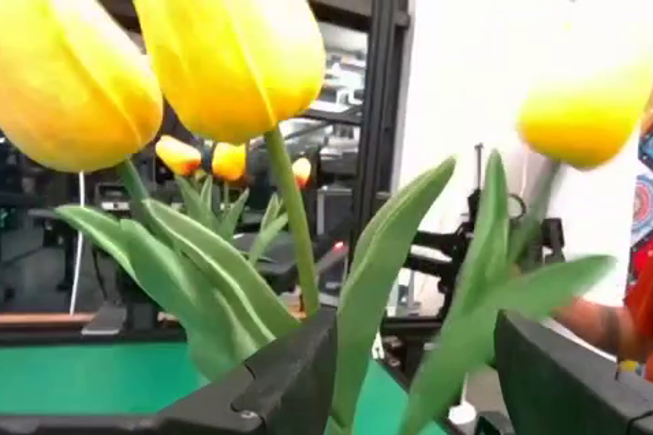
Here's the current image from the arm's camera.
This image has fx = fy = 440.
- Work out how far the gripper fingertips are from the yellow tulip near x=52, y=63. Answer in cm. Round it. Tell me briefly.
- The fingertips are 10 cm from the yellow tulip near x=52, y=63.
